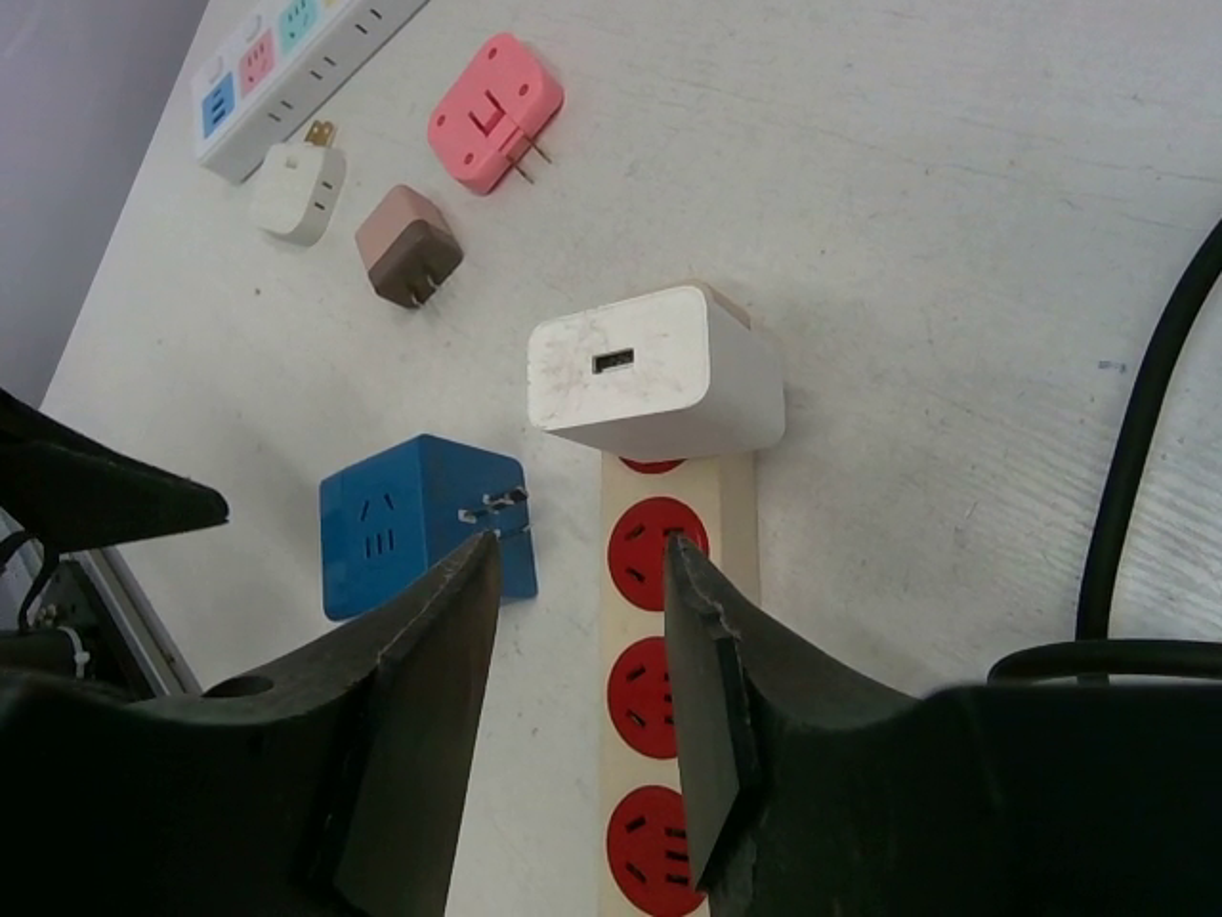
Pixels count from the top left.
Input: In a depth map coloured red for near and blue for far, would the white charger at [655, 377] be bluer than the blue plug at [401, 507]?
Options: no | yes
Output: no
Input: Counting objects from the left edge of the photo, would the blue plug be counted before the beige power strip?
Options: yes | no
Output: yes
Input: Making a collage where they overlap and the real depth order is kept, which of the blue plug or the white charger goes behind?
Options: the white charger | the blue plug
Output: the blue plug
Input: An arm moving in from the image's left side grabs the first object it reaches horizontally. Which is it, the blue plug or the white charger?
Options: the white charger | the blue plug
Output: the blue plug
